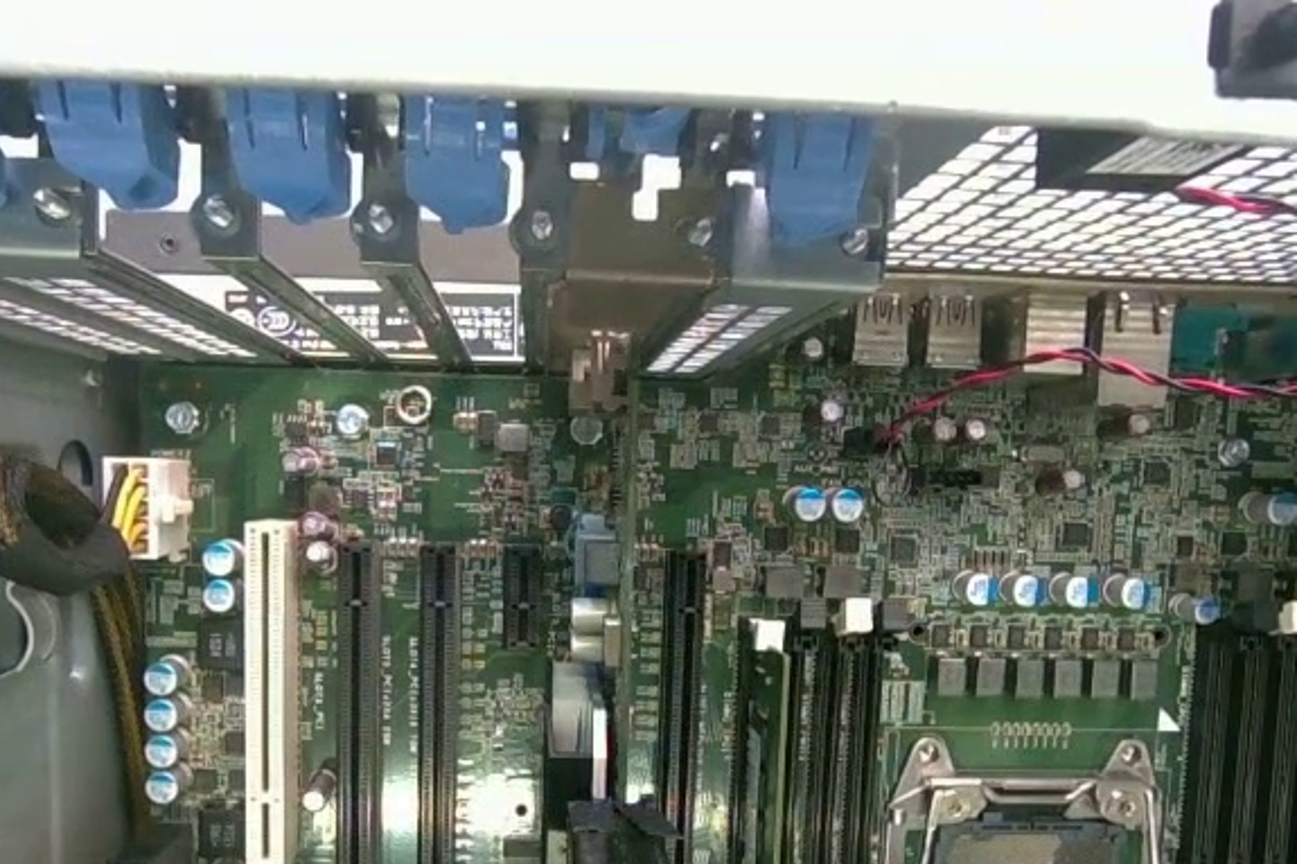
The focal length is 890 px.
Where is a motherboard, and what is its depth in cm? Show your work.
Position in the image: (878, 644)
Opposite edges: (148, 622), (1196, 667)
Apparent size = sqrt((1196 - 148)^2 + (667 - 622)^2) = 1049 px
Actual size: about 27.4 cm
Depth = focal length * actual size / apparent size = 890 * 27.4 / 1049 = 23.2 cm
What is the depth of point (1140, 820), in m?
0.236
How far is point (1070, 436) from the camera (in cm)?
23.0
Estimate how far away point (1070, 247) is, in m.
0.168
